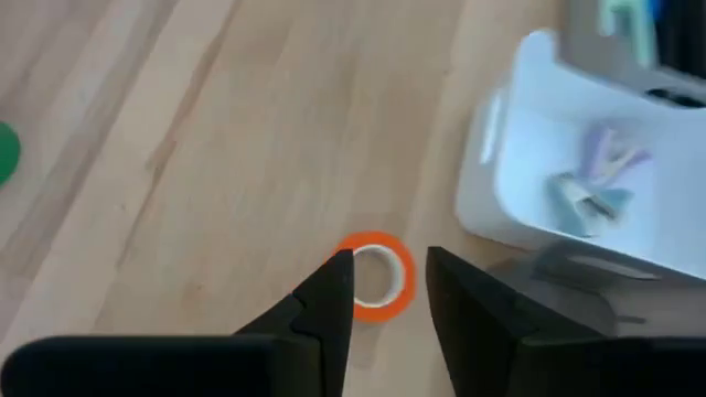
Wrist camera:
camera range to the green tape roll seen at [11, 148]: 24 cm
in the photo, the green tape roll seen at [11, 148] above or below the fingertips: above
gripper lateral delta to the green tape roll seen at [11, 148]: 25 cm to the left
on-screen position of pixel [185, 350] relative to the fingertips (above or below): below
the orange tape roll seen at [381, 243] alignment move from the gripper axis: 1 cm to the right / 6 cm down
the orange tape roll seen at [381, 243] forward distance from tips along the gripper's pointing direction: 12 cm
